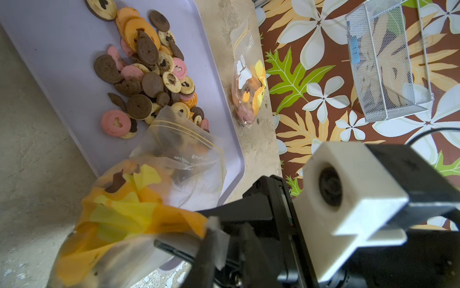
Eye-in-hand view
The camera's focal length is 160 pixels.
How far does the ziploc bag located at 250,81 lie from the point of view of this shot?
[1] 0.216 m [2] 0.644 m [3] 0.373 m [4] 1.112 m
3
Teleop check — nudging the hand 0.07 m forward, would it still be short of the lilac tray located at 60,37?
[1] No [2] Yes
2
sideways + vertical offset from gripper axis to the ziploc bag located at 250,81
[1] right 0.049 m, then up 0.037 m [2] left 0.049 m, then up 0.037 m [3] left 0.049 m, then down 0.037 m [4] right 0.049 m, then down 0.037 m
1
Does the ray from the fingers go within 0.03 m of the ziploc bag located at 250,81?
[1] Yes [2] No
2
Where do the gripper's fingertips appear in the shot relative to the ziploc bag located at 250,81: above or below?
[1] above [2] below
2
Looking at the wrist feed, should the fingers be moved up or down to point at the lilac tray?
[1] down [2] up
2
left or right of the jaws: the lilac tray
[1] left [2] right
1
